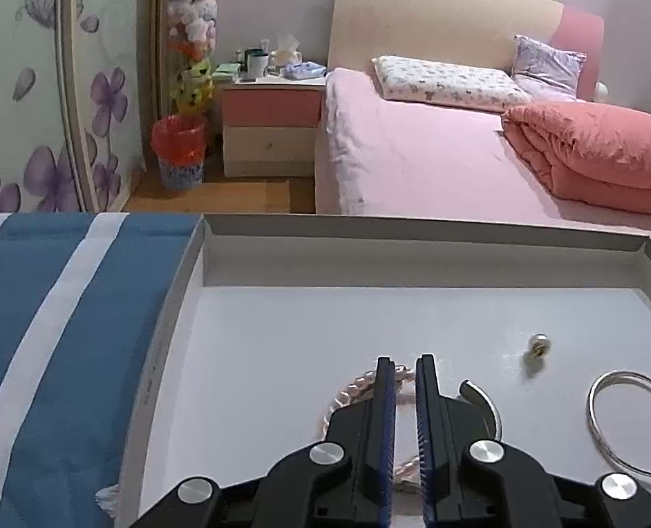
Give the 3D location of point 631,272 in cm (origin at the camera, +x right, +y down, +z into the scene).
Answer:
(23.4, 0.7, 26.9)

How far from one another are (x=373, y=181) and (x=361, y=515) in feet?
3.404

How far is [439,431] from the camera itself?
83 millimetres

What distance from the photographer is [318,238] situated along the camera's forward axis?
0.257m

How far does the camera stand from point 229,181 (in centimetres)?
194.9

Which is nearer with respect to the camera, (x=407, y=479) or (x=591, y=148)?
(x=407, y=479)

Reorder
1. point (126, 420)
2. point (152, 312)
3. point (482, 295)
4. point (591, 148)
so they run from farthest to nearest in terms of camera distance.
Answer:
point (591, 148), point (482, 295), point (152, 312), point (126, 420)

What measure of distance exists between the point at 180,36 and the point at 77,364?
1927 mm

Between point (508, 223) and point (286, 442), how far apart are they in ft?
0.638

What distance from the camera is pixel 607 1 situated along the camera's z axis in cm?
169.1

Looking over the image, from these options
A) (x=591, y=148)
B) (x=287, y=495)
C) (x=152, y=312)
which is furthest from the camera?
(x=591, y=148)

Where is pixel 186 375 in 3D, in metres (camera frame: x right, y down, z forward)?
(-0.069, 0.053, 0.196)

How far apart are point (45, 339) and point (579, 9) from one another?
2609mm

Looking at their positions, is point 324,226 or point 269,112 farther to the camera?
point 269,112

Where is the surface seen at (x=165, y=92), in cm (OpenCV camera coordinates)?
(-84.0, -84.9, 193.3)

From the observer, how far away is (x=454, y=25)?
5.886 feet

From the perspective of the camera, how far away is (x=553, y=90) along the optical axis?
178.1cm

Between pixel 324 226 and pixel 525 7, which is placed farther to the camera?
pixel 525 7

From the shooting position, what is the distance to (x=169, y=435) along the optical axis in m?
0.168

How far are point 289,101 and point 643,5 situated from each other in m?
2.181

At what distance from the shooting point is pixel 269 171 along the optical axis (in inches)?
77.02

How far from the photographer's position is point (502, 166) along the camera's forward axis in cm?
119.9

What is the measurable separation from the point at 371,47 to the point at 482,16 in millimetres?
585
